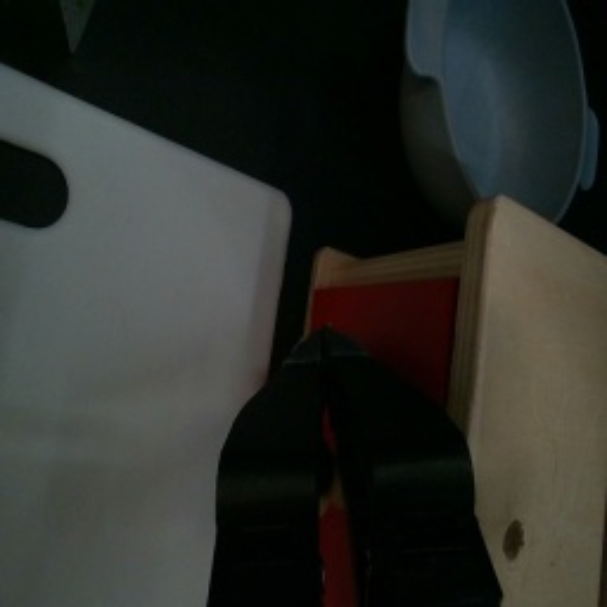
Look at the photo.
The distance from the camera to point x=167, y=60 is 7.0 inches.
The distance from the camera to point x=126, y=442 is 6.5 inches.
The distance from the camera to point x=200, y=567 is 7.0 inches.
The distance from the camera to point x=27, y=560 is 5.8 inches.
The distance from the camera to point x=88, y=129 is 6.3 inches.
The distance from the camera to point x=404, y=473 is 2.8 inches.
